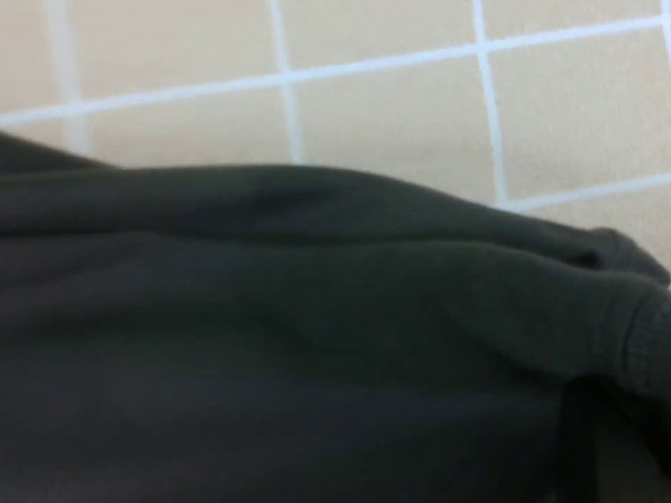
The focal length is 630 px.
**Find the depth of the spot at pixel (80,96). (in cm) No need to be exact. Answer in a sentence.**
The spot at pixel (80,96) lies at roughly 15 cm from the camera.

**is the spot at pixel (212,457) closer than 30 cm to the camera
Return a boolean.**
True

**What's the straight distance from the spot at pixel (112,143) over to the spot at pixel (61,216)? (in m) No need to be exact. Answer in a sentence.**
The spot at pixel (112,143) and the spot at pixel (61,216) are 0.02 m apart.

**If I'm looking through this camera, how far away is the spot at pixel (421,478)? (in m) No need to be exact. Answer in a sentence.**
The estimated depth of the spot at pixel (421,478) from the camera is 0.14 m.

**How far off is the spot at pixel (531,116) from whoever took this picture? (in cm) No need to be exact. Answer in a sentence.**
Looking through the camera, the spot at pixel (531,116) is about 15 cm away.

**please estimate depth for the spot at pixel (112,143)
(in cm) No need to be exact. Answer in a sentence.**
In camera coordinates, the spot at pixel (112,143) has a depth of 15 cm.

